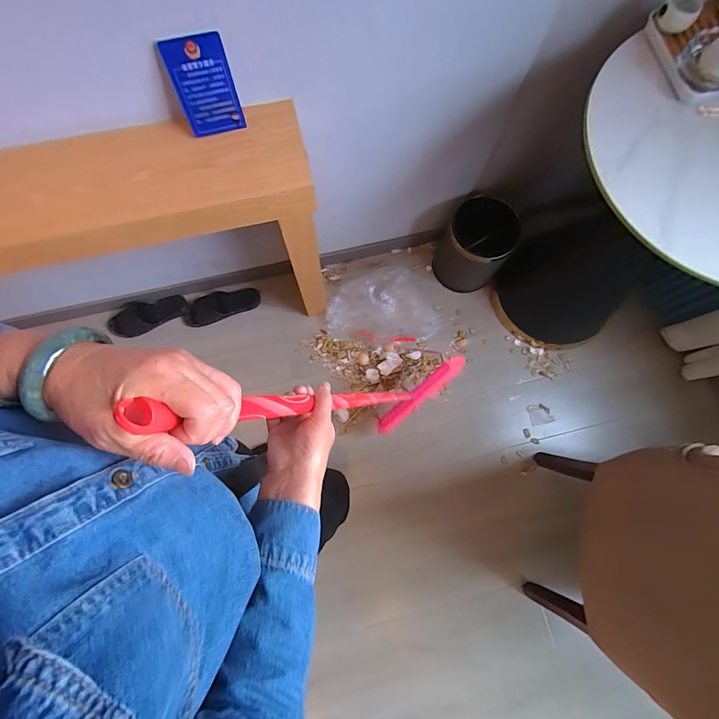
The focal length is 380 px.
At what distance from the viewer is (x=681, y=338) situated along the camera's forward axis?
3.577ft

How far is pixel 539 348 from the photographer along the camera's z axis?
4.051 ft

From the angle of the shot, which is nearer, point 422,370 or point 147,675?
point 147,675

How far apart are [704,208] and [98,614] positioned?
879 mm

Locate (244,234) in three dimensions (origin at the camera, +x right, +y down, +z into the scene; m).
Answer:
(-0.348, -0.378, 1.155)

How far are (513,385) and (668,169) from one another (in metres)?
0.724

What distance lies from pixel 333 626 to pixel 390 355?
81.8 cm

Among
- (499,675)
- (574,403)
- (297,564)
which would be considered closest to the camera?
(297,564)

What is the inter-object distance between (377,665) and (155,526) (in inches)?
43.80

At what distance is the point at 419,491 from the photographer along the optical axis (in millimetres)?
1203

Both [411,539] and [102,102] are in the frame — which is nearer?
[102,102]

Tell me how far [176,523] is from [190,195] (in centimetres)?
63.0

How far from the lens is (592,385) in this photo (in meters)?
1.178

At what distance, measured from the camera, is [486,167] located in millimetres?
1025

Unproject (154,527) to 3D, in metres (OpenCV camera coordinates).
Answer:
(-0.131, 0.108, 0.245)

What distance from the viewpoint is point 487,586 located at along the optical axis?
3.558ft

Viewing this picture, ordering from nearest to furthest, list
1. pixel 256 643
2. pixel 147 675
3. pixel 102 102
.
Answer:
pixel 147 675 → pixel 256 643 → pixel 102 102

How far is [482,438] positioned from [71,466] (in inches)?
44.99

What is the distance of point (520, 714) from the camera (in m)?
0.967

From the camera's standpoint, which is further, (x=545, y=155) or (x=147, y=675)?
(x=545, y=155)

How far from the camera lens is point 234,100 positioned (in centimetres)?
67.9

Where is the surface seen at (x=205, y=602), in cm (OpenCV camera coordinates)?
(-10.6, 16.7, 26.2)

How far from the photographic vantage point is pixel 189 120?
692mm
